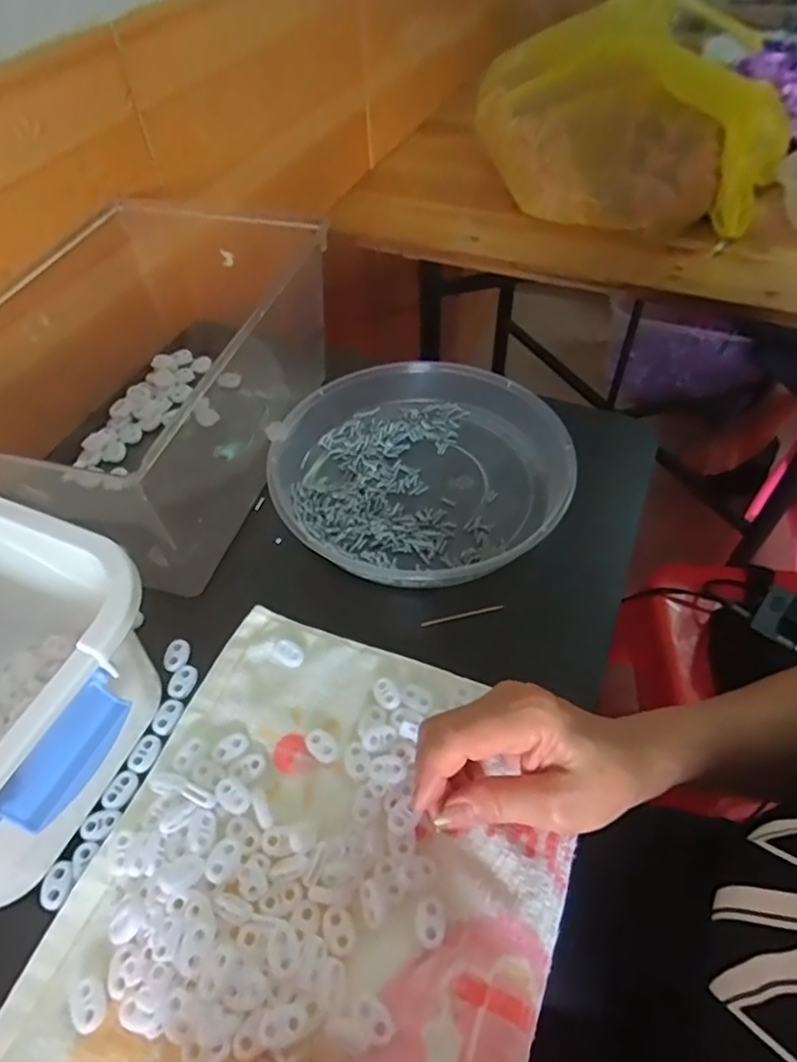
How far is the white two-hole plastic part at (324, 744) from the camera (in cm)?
36.8
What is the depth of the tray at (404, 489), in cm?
49.2
